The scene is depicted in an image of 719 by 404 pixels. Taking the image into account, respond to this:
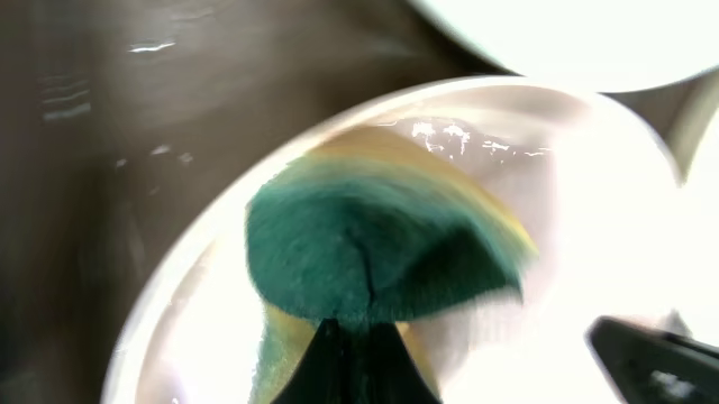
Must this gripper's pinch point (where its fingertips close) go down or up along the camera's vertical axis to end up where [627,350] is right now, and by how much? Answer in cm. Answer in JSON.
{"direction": "down", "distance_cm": 2.5}

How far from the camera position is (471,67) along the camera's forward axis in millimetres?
101

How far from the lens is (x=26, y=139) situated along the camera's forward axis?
7.3cm

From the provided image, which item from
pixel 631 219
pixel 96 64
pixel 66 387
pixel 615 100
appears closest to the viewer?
pixel 96 64

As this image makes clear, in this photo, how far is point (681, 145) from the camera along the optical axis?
0.141m

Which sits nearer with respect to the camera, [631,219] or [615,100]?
[615,100]

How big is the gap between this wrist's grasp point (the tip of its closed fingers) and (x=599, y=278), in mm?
115

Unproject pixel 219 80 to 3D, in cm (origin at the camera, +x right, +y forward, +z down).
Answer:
(-3.2, 8.2, -2.8)

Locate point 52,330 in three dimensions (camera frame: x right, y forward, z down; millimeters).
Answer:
(-75, 88, 31)

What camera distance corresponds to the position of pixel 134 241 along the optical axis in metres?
0.087

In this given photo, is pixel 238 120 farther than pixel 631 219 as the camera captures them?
No

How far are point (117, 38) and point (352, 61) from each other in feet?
0.164

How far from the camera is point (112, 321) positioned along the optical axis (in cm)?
9.2

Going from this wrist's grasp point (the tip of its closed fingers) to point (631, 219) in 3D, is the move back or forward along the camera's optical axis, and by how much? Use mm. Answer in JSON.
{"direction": "forward", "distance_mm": 49}

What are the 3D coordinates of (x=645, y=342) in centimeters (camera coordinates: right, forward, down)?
(10.9, 13.8, 5.3)

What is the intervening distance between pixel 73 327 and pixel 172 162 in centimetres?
4.9

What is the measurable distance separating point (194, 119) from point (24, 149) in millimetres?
33

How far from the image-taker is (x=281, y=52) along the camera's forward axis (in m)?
0.084

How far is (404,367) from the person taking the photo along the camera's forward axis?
0.065 meters

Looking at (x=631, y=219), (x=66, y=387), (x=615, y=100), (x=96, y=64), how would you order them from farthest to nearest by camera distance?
(x=631, y=219) → (x=615, y=100) → (x=66, y=387) → (x=96, y=64)

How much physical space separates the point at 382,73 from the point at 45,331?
10.4cm

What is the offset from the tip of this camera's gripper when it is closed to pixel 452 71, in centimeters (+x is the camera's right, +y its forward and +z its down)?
(2.6, 0.4, -7.0)

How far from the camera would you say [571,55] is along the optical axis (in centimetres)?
11.0

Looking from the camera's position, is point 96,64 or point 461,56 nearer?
point 96,64

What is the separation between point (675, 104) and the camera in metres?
0.133

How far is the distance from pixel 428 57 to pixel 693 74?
10.9cm

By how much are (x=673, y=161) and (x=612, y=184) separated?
0.098 ft
